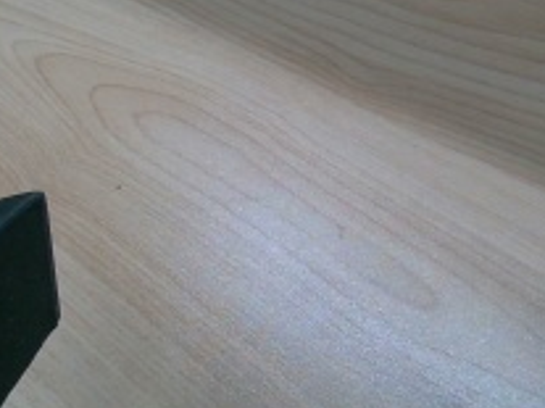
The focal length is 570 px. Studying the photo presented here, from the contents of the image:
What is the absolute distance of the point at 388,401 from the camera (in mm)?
79

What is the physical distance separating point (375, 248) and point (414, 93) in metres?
0.043

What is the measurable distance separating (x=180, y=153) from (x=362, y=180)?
3.5cm

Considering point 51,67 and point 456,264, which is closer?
point 456,264

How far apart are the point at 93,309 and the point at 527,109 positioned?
3.63 inches

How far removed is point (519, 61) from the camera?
12.8 cm

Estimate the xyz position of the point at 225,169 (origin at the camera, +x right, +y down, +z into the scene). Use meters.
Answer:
(-0.009, -0.007, 0.108)

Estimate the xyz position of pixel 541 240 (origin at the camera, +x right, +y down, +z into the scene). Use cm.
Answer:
(4.5, 0.6, 9.5)

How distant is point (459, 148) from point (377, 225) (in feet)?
0.085

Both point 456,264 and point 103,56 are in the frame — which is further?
point 103,56

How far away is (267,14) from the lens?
0.470 feet

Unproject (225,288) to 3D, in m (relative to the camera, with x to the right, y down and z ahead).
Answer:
(-0.007, 0.013, 0.091)

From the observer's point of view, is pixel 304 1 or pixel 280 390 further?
pixel 304 1

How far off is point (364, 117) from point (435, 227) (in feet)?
0.099

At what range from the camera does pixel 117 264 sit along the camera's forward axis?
0.094m

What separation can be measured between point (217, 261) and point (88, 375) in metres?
0.026

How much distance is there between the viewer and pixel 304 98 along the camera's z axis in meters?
0.121

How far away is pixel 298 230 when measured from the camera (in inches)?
3.86

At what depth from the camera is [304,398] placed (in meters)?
0.079

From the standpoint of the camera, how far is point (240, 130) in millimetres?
115

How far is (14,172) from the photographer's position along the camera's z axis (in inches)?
4.28
